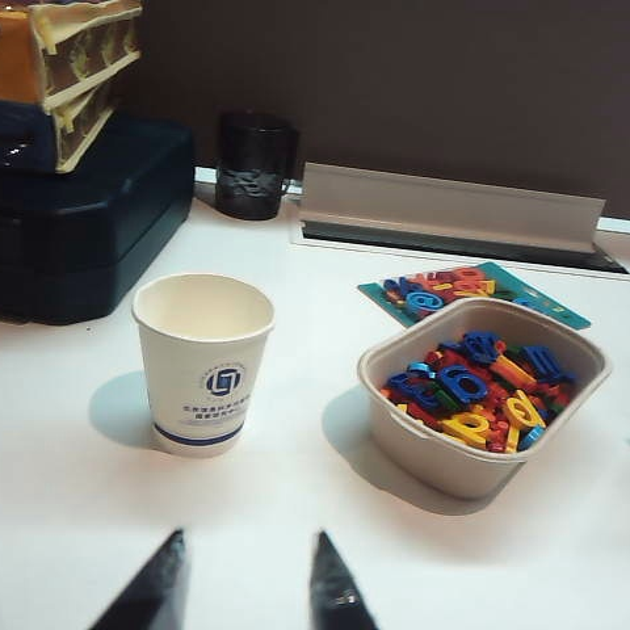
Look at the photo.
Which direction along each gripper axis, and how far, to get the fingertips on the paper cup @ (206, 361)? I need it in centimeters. The hand-frame displacement from the fingertips to the paper cup @ (206, 361) is 4 centimeters to the left, 8 centimeters down and 18 centimeters forward.
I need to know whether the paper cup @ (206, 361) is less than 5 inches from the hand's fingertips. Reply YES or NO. NO
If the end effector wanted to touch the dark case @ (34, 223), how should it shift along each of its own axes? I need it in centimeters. In the end effector's own frame, reaching the dark case @ (34, 223) takes a move of 17 centimeters to the left, 6 centimeters down and 30 centimeters forward.
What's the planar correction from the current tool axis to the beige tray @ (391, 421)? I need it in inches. The sideways and vertical offset from the gripper's axis to the beige tray @ (391, 421) is 2 inches to the right and 5 inches down.
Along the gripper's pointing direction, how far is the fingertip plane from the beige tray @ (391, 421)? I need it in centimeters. About 20 centimeters.
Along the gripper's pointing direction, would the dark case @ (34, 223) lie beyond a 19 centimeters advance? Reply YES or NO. YES
